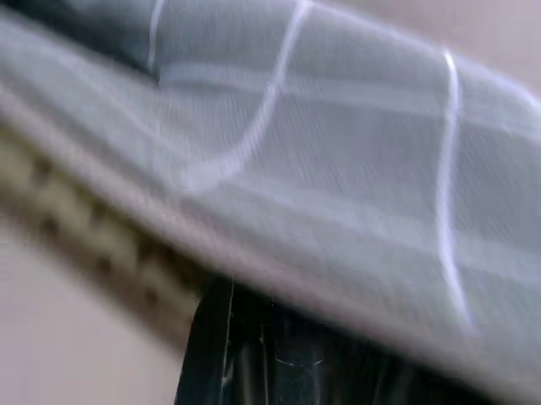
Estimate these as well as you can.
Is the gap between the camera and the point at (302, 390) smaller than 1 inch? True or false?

False.

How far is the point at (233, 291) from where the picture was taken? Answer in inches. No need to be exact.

About 3 inches.

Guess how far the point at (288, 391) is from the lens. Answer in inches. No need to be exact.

About 2 inches.

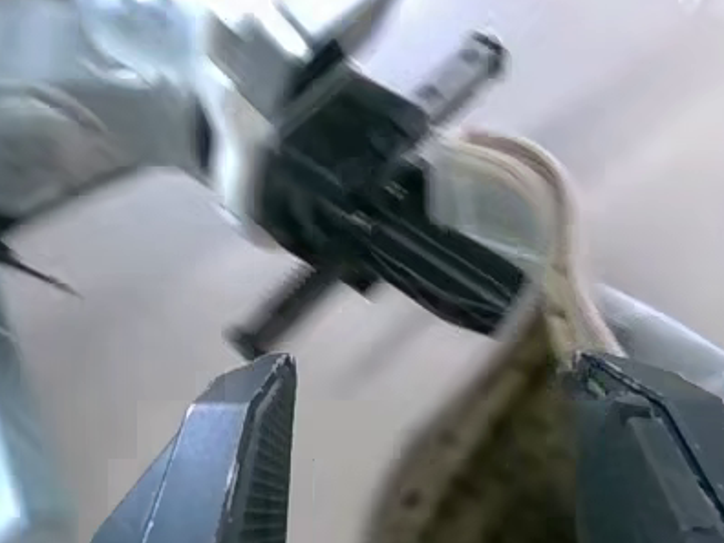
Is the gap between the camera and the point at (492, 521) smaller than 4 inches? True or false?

False.

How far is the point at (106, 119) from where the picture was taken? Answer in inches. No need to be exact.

About 10 inches.

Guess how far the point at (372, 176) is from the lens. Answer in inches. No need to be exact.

About 8 inches.

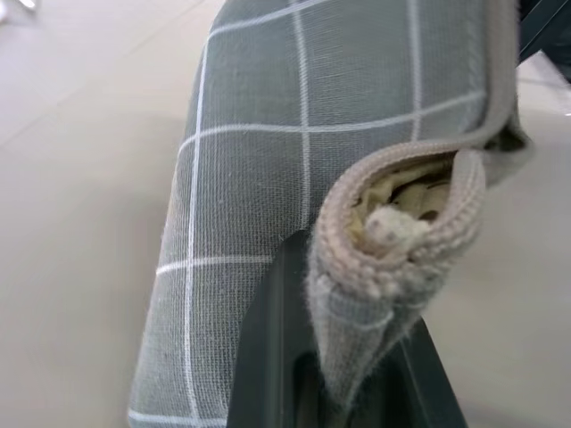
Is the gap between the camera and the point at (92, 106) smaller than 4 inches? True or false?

False.

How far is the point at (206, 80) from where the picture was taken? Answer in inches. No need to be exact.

About 4 inches.

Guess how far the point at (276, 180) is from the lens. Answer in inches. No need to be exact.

About 4 inches.

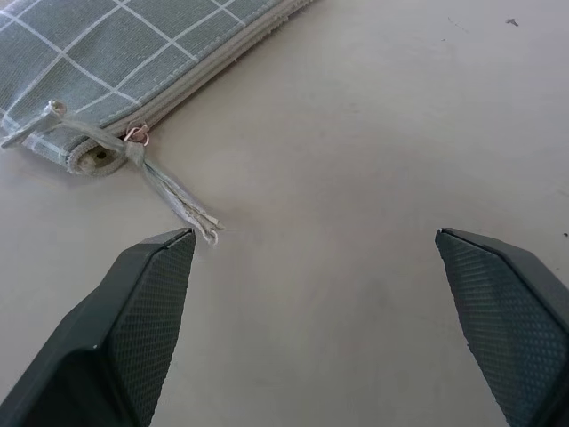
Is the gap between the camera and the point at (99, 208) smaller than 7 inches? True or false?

True.

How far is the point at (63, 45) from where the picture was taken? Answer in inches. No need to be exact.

About 7 inches.

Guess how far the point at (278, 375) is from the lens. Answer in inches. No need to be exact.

About 4 inches.

